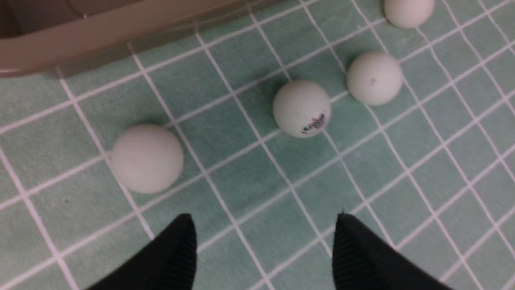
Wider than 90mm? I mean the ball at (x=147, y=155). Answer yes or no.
no
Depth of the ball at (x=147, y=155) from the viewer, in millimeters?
205mm
